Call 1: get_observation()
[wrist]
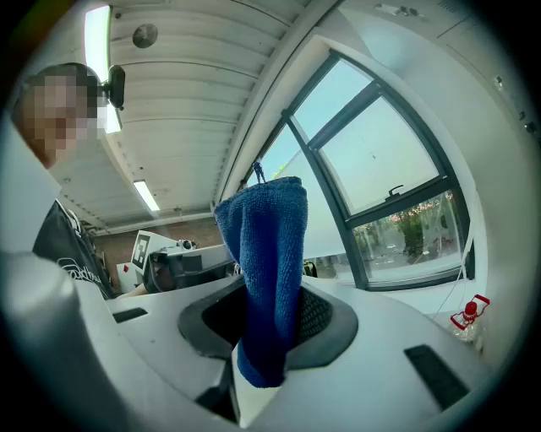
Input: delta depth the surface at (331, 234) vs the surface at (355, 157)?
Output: 0.37 m
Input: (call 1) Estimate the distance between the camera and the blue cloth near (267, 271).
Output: 0.08 m
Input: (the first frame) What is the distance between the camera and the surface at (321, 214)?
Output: 1.35 m
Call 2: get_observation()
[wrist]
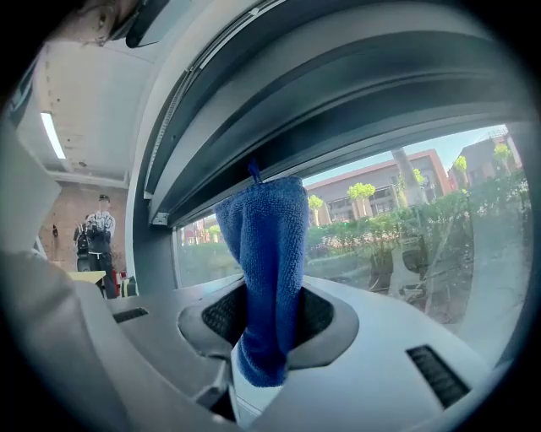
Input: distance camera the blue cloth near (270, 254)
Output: 0.08 m
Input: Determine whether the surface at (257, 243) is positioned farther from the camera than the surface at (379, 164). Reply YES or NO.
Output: NO
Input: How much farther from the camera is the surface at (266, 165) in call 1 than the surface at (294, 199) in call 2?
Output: 1.99 m
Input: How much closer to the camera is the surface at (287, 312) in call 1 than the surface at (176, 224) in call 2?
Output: 0.23 m
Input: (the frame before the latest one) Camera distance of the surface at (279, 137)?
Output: 1.67 m
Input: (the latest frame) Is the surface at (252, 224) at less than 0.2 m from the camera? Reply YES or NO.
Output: YES
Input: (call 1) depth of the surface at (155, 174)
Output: 1.98 m
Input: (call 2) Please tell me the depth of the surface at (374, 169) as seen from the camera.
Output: 0.11 m
